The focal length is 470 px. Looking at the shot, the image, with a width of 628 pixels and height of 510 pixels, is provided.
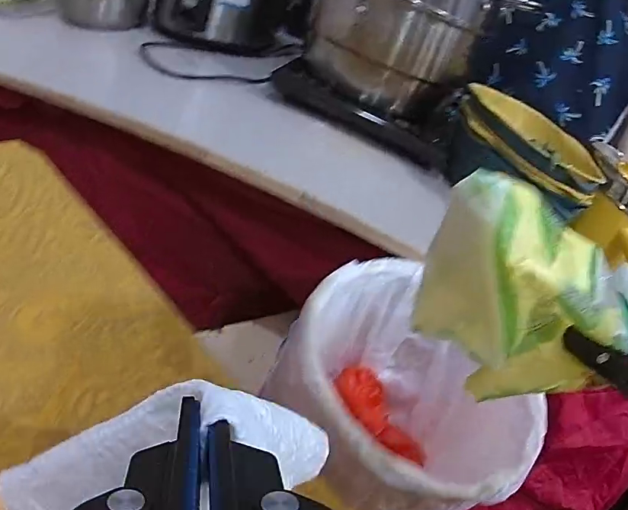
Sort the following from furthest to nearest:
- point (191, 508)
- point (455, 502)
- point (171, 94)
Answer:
1. point (171, 94)
2. point (455, 502)
3. point (191, 508)

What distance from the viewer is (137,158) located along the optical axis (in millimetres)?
636

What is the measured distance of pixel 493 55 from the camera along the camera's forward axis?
89.9 cm

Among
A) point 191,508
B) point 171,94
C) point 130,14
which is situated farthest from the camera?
point 130,14

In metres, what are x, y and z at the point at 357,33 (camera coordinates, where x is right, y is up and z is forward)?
(0.071, 0.297, 0.588)

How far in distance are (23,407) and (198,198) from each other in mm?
447

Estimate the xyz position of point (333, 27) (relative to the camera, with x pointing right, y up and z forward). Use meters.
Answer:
(0.041, 0.315, 0.604)

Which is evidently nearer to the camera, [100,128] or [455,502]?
[455,502]

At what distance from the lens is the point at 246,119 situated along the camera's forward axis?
1.936 feet

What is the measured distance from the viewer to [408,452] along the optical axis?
1.725 ft

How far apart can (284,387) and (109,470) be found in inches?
10.42

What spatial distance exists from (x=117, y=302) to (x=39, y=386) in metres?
0.097

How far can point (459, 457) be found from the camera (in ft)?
1.527

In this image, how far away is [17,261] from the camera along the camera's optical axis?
32.8 cm

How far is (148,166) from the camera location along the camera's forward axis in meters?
0.644

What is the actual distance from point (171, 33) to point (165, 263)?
0.417m

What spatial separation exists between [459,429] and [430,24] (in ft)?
1.646

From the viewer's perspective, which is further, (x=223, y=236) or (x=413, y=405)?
(x=223, y=236)

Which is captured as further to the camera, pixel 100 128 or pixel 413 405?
pixel 100 128

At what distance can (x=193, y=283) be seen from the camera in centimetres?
77.0

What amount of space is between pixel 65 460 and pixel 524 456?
1.198 feet

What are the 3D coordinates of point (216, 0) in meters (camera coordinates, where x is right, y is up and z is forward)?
(-0.141, 0.433, 0.699)

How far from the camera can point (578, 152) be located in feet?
2.112
